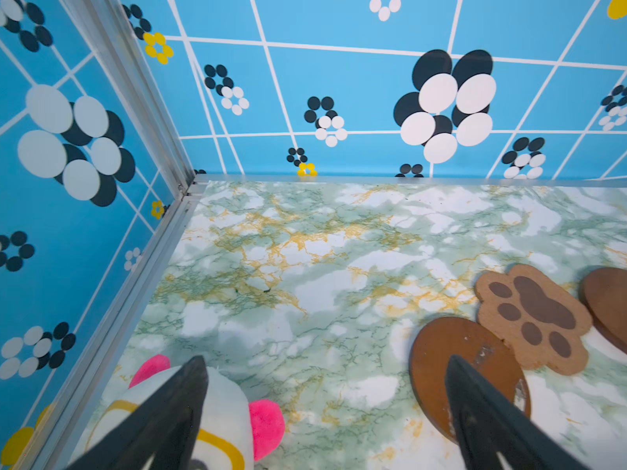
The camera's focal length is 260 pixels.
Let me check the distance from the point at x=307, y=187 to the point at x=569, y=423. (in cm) about 41.3 cm
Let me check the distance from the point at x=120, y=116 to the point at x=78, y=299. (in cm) about 23.7 cm
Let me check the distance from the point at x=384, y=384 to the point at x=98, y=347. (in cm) about 35.2 cm
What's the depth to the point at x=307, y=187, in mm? about 468 mm
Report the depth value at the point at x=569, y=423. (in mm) about 248 mm
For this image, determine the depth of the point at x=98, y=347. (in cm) about 34.9 cm
